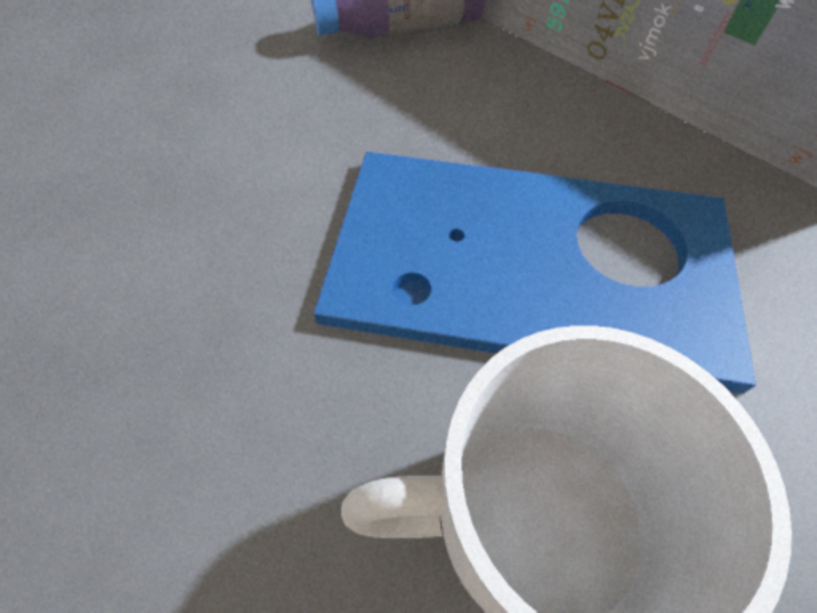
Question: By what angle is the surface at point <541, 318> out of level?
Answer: ~0°

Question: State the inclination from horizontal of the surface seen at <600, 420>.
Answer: ~86°

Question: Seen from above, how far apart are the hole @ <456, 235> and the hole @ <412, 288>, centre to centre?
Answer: ~4 cm

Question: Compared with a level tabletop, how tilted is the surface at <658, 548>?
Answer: ~85°

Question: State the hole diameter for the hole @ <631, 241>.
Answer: ~5 cm

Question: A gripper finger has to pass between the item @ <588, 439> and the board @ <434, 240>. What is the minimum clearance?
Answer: ~3 cm

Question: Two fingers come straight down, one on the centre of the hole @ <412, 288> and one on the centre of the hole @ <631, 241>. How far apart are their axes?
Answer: ~11 cm

